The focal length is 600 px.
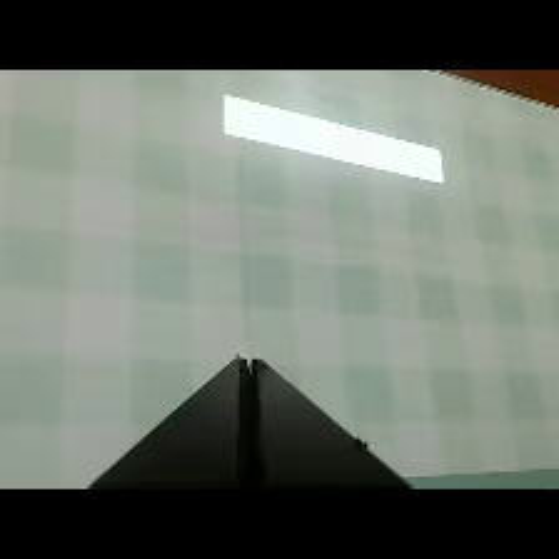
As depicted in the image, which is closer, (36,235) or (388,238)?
(36,235)

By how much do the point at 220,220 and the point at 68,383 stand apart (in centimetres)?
15.4

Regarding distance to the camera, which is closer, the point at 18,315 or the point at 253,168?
the point at 18,315

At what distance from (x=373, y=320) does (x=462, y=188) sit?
7.02 inches

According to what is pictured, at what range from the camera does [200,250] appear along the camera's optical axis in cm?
41.3

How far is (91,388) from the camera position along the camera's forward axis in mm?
352

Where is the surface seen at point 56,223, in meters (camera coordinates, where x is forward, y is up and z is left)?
(0.373, 0.041, 0.127)

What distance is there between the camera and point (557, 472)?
0.486m

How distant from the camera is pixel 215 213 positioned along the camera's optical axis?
0.427m

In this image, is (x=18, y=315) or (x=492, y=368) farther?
(x=492, y=368)

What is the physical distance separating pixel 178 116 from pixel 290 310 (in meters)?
0.164

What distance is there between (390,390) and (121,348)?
0.200m

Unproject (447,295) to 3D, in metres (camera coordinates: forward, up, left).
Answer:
(0.498, -0.005, -0.156)

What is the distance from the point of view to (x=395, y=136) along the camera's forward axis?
1.744ft

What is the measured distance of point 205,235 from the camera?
0.418 metres

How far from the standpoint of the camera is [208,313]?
0.400m

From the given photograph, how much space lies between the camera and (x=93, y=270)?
0.375 meters

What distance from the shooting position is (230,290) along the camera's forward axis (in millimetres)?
412

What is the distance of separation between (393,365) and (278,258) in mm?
119

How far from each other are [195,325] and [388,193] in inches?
8.46

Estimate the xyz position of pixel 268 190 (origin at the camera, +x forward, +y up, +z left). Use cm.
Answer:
(45.2, 7.4, -0.6)
